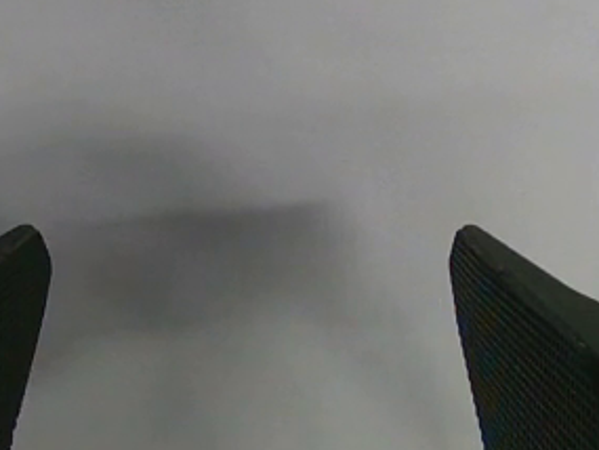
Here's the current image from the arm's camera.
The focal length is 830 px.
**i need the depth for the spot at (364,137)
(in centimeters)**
17.6 cm

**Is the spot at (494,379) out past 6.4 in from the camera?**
no

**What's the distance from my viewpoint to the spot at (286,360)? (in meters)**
0.183 m

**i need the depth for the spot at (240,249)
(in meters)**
0.174 m

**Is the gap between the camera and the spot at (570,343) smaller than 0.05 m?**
no

